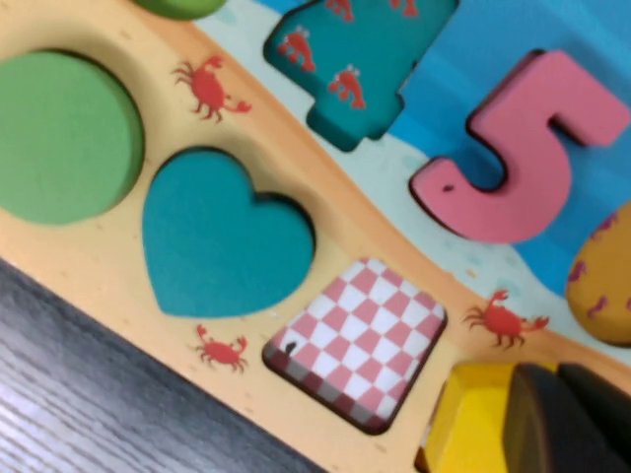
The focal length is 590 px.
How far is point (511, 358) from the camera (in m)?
0.131
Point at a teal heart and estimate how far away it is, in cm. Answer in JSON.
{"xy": [222, 239], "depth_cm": 12.0}
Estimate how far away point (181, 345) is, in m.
0.133
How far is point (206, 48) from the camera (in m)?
0.119
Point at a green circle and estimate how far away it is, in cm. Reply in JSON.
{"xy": [62, 134], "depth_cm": 11.6}
